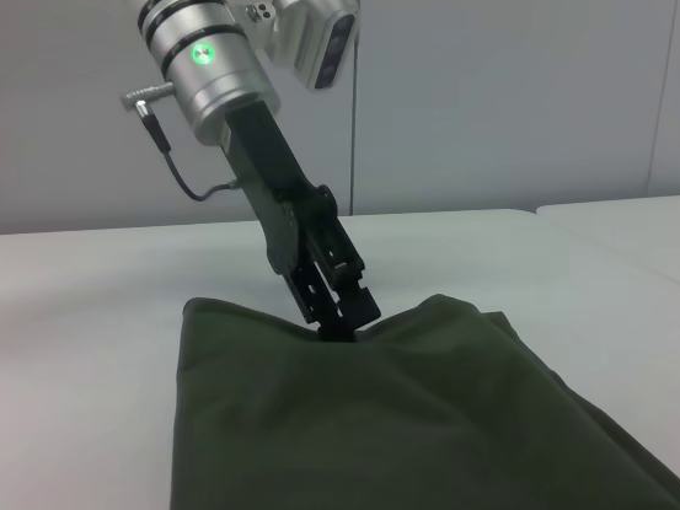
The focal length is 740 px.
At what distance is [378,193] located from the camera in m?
0.838

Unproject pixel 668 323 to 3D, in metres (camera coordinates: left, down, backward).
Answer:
(-0.238, 0.050, -0.539)

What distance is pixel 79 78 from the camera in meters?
0.715

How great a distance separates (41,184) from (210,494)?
50.2cm

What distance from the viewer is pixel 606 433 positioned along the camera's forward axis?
37.7 centimetres

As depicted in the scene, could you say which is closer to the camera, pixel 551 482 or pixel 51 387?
pixel 551 482

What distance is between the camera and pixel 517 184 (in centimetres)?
88.5

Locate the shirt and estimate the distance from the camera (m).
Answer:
(390, 441), 0.367 m

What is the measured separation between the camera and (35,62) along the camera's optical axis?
2.297ft

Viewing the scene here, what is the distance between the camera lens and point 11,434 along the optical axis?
0.396 meters

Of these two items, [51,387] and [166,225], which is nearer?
[51,387]

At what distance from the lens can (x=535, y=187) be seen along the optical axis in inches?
35.16

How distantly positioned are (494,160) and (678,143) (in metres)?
0.251

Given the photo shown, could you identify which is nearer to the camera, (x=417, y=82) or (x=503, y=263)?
(x=503, y=263)

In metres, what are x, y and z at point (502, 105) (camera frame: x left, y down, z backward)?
(-0.185, -0.171, -0.844)

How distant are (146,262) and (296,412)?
31.1 cm

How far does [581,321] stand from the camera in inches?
21.39

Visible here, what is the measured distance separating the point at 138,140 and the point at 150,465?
44.7 cm
